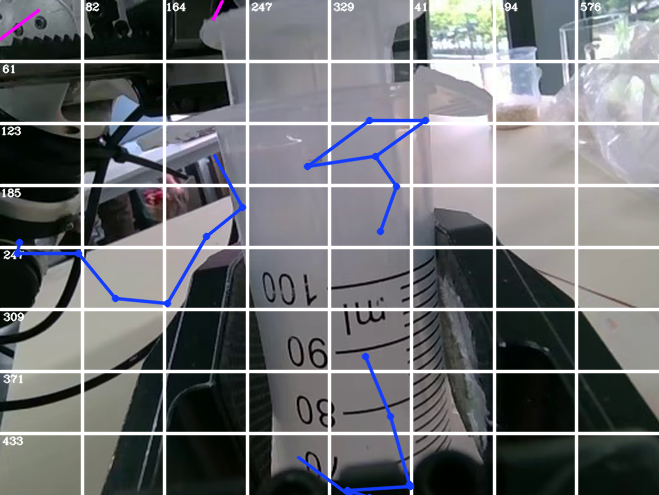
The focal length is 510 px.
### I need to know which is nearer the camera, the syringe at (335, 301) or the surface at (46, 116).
syringe at (335, 301)

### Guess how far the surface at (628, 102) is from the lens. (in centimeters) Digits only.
44.3

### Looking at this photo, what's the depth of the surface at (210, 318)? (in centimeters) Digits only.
7.0

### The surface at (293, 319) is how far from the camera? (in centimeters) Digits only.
7.7

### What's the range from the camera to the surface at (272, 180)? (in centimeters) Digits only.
7.2

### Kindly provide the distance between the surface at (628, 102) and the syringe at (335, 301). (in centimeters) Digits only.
46.6

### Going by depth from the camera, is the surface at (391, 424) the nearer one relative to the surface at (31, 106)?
Yes

